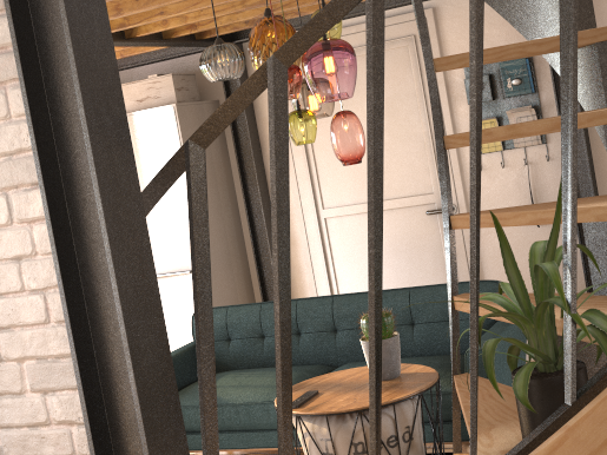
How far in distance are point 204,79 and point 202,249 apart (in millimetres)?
5285

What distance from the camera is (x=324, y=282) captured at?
7.15 metres

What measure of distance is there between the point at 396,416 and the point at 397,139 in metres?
3.12

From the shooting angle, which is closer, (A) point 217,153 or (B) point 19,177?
(B) point 19,177

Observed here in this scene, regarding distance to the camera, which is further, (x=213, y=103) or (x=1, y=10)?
(x=213, y=103)

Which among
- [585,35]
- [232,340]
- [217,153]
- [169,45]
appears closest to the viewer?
[585,35]

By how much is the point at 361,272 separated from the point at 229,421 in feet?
6.82

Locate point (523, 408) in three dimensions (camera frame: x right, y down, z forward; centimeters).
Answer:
(47, 38, 222)

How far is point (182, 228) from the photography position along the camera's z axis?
22.7 feet

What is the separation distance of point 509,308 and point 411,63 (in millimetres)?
4547

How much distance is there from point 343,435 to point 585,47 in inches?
67.8

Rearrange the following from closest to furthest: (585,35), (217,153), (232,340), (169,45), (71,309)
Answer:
(71,309) → (585,35) → (232,340) → (169,45) → (217,153)

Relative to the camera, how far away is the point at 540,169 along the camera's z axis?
6431 mm

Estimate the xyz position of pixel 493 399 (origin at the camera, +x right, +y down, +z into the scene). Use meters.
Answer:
(0.49, 0.44, 2.71)

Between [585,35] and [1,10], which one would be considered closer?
[1,10]

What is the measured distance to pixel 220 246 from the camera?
7110 millimetres

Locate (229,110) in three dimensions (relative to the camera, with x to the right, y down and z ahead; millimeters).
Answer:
(-150, -238, 2108)

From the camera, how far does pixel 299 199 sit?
7.14 metres

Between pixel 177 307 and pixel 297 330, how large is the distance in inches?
62.9

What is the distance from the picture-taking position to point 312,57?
4.14 m

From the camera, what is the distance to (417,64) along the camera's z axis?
6621mm

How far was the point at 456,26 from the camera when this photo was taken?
21.4 ft

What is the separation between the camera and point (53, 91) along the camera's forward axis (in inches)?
79.7
